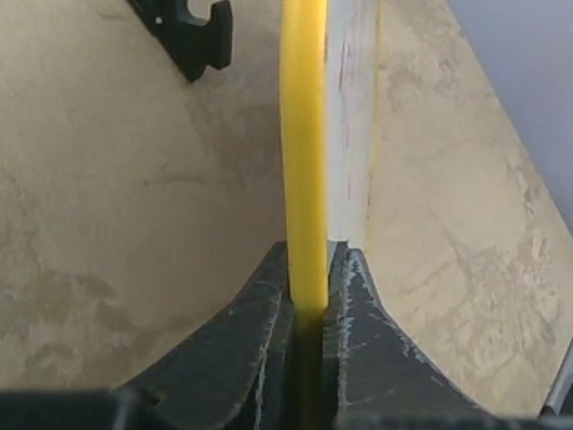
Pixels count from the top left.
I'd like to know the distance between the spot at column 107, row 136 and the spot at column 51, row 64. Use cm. That's roughly 3.5 cm.
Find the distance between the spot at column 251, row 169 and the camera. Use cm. Depth: 34.4 cm.
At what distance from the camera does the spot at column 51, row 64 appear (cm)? Estimated at 28.1 cm.
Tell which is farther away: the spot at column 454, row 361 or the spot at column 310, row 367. The spot at column 454, row 361 sits farther back.
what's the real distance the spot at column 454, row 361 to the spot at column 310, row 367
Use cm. approx 32.3 cm
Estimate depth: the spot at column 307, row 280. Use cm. I'd estimate 10.7 cm.
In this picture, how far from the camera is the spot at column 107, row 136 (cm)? It's about 28.9 cm away.
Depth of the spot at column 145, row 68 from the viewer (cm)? Depth: 31.8 cm.
